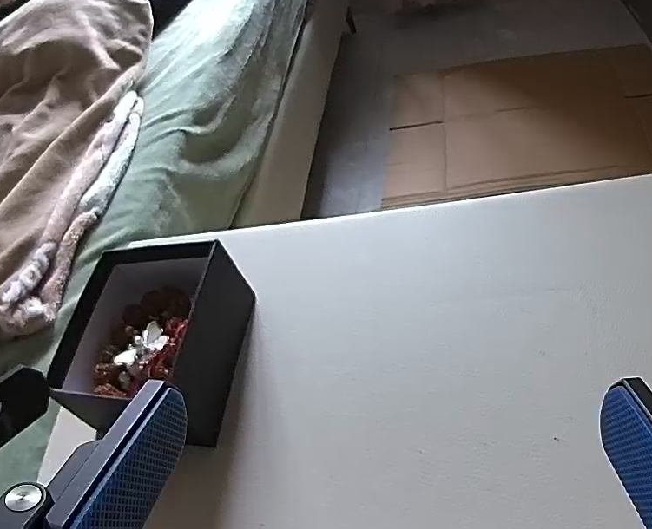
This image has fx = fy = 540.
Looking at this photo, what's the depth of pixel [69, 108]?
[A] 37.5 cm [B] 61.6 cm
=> [B] 61.6 cm
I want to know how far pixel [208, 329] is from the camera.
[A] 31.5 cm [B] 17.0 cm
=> [A] 31.5 cm
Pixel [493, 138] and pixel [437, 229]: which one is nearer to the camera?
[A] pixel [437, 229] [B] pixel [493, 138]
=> [A] pixel [437, 229]
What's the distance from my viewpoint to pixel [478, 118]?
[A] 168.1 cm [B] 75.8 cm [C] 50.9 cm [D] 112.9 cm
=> [D] 112.9 cm
